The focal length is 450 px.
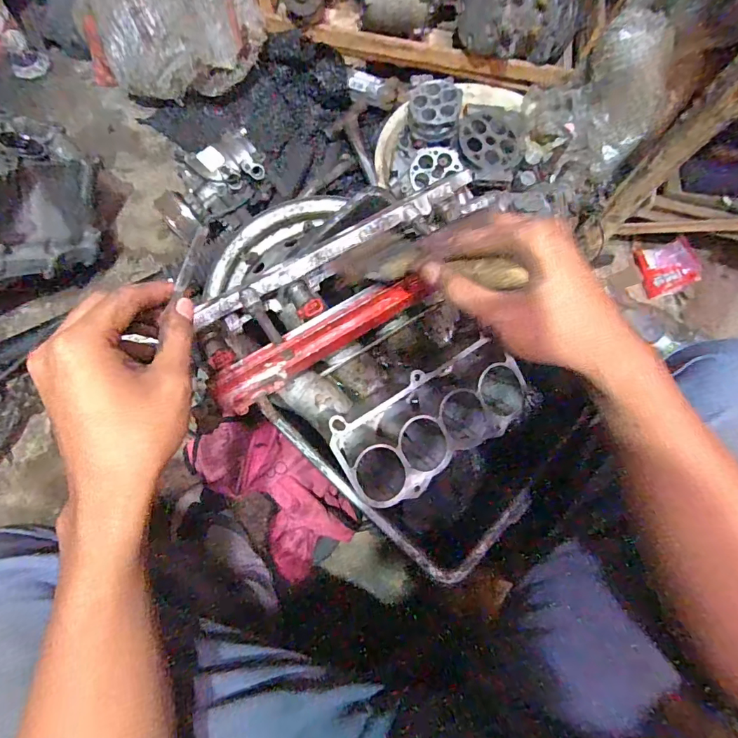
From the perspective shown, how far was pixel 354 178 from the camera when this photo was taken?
805mm

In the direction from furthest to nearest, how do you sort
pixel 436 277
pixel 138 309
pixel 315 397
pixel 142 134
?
pixel 142 134, pixel 315 397, pixel 436 277, pixel 138 309

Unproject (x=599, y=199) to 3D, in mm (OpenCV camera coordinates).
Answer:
(391, -290, 779)

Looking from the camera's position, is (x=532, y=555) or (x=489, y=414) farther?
(x=489, y=414)

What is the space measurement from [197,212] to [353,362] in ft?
1.39

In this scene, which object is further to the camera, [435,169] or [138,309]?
[435,169]

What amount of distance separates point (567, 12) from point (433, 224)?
557 mm

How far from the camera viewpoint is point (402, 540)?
460 millimetres

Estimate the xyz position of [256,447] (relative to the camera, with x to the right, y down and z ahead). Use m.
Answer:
(-0.172, 0.118, 0.667)

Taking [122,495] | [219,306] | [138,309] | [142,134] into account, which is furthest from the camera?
[142,134]

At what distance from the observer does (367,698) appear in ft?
1.34

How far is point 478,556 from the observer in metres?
0.46

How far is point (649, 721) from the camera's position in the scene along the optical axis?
345mm

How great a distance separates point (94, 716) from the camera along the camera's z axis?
0.756 feet

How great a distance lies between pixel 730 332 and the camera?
913 millimetres

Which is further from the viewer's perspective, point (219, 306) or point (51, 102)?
point (51, 102)

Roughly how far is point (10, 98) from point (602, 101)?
1.12 meters

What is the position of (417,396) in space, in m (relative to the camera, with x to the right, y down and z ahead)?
(0.055, 0.031, 0.527)

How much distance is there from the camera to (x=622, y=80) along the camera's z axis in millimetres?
700

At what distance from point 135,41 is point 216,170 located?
1.052 feet

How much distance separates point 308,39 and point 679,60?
0.58 metres

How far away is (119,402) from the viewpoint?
233 mm

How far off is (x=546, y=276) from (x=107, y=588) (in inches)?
11.70
